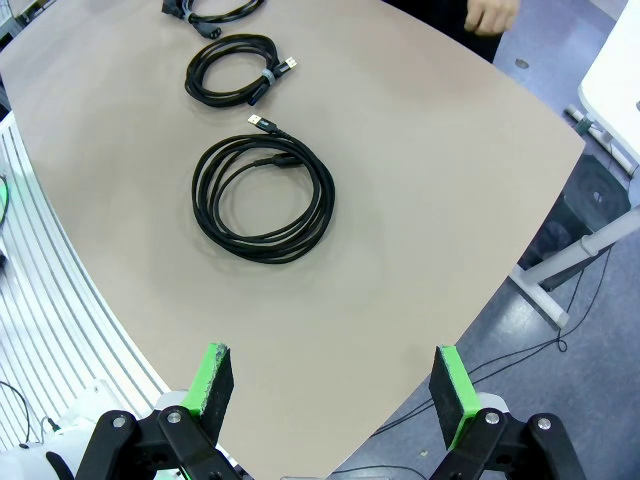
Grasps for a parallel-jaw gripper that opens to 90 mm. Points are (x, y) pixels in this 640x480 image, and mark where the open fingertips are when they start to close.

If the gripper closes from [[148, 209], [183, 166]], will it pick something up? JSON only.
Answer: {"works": false, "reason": "misses"}

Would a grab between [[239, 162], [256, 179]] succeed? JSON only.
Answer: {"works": true}

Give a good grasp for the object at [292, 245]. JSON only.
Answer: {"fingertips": [[192, 229], [229, 210]]}

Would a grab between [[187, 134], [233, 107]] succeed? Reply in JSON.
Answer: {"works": false, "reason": "finger_hits_object"}

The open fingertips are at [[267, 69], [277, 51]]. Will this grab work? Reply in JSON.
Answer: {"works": false, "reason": "too_narrow"}

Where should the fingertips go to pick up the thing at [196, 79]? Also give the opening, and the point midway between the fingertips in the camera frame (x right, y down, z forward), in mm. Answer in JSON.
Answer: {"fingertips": [[259, 64], [285, 55]], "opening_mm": 39, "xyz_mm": [-69, -264, 457]}

